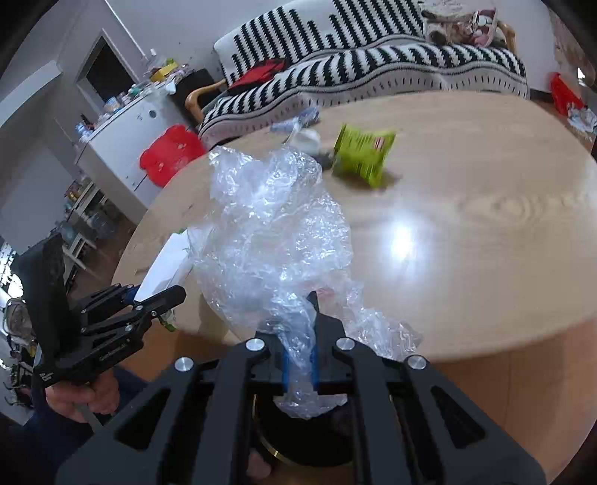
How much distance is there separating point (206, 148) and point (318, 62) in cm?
73.9

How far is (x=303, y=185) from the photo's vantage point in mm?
121

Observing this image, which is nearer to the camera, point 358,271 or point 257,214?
point 257,214

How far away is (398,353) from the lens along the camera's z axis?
119 mm

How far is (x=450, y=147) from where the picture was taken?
26.2cm

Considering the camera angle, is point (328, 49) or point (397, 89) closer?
point (397, 89)

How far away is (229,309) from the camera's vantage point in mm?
108

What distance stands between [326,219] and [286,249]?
0.086 ft

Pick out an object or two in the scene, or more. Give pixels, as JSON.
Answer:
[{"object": "bin", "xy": [298, 444]}, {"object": "crumpled clear plastic bag", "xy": [272, 238]}]

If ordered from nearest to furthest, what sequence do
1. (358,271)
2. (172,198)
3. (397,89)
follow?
1. (358,271)
2. (172,198)
3. (397,89)

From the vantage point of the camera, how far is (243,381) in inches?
2.35

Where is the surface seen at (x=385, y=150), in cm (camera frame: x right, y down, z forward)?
(10.7, -11.8, 25.6)

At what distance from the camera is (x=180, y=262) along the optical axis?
0.200 meters

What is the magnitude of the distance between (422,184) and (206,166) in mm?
559

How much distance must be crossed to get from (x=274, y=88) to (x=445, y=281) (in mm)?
997

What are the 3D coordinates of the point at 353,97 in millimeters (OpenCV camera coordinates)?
(210, -576, 748)

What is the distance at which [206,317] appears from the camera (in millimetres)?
265

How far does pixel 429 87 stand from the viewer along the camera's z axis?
24.08 inches
